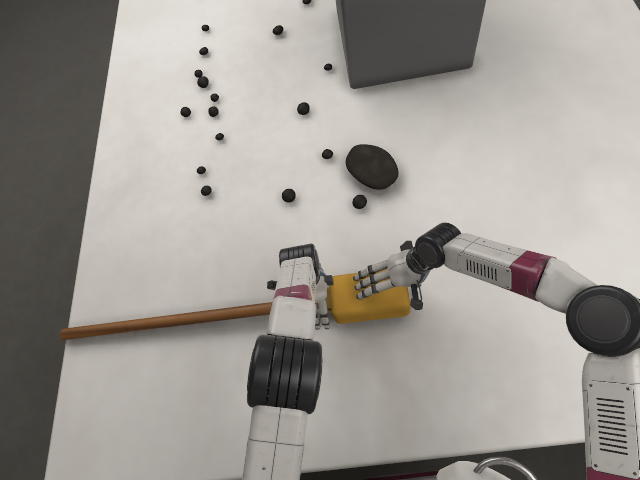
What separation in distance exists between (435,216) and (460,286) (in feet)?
0.689

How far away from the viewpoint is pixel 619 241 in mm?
1139

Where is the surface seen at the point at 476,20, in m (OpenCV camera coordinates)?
(0.448, -0.628, 1.290)

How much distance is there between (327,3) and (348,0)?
0.554m

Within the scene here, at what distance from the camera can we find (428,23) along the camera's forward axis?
1283mm

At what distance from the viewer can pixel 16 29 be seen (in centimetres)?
314.1

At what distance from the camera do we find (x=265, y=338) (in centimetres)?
61.0

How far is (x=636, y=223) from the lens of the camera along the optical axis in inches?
45.40

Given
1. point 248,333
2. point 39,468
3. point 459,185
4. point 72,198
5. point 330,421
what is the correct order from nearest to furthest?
point 330,421
point 248,333
point 459,185
point 39,468
point 72,198

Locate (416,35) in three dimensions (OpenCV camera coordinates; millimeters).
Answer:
(281, -597, 1315)

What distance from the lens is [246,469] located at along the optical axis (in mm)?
581

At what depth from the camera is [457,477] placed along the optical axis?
0.430 meters

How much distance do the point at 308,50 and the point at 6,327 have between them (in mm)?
1876

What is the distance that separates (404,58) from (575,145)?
1.831 ft

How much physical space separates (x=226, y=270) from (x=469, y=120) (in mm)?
849

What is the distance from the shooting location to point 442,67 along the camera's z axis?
143.4 cm

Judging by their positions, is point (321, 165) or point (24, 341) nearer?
point (321, 165)

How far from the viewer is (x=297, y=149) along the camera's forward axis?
1410 millimetres

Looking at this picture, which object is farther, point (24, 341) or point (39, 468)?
point (24, 341)

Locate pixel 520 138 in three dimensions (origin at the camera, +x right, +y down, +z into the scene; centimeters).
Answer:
(58.3, -29.5, 131.2)

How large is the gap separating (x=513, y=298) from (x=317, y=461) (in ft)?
1.996

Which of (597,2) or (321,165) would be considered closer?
(321,165)

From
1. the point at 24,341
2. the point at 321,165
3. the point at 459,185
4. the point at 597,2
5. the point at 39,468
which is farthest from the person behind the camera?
the point at 24,341
